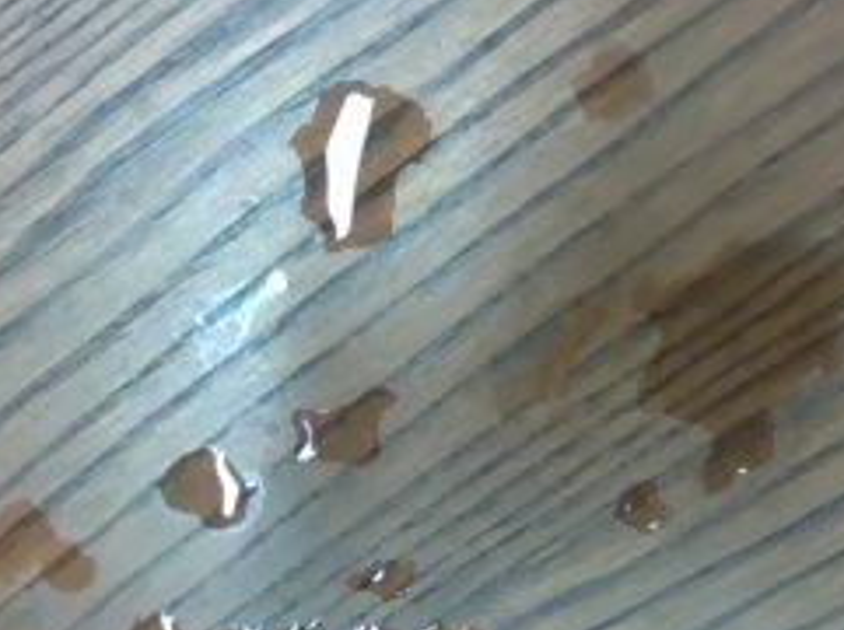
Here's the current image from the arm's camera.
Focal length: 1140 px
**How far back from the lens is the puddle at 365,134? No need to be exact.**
around 0.21 m

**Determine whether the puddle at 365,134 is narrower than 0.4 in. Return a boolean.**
false

